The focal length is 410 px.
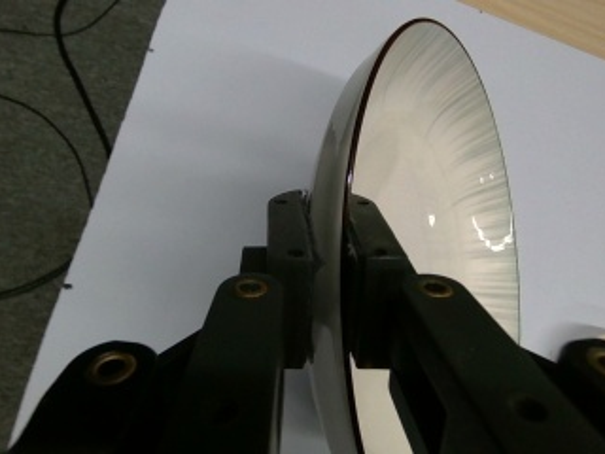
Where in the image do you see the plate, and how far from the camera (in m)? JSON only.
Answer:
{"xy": [443, 190], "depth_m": 0.208}

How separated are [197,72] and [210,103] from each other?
0.062 ft

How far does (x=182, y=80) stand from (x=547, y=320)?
0.791 feet

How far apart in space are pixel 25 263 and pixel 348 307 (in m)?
0.825

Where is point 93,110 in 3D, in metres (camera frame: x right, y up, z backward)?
(-0.433, 0.240, -0.833)

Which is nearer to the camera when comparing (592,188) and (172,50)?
(172,50)

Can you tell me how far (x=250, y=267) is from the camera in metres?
0.094

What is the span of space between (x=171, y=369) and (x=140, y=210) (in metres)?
0.137

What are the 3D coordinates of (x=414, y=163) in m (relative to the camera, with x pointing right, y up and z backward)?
(0.054, 0.030, -0.199)

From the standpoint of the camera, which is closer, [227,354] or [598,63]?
[227,354]

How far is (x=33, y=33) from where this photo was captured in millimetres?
843

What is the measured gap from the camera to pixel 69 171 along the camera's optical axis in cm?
78.8

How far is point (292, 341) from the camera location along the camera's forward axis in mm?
84

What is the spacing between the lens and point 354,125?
0.320 feet

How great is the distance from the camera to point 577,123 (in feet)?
0.922

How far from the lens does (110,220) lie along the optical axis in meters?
0.184

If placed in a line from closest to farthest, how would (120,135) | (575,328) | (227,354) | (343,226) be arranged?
(227,354)
(343,226)
(120,135)
(575,328)

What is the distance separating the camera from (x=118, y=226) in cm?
18.4
